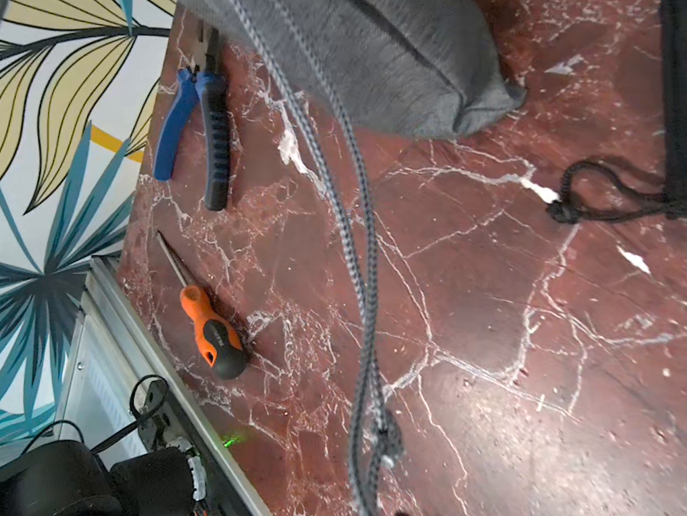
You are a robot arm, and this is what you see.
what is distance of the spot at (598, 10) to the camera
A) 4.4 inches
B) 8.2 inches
B)
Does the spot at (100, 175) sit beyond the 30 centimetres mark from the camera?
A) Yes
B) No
A)
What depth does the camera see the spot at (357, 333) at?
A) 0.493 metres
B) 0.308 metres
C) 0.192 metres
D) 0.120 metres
B)
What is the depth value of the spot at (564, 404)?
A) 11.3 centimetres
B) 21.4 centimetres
B)
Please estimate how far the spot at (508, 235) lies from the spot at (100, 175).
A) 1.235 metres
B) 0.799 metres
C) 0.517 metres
C)
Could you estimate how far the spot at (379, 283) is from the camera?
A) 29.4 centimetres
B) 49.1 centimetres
A)
